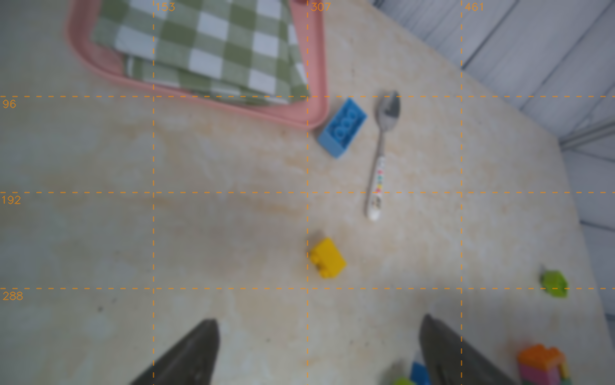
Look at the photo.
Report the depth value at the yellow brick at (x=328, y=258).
20.7 centimeters

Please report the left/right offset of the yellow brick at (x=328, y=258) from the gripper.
1.3 centimeters to the right

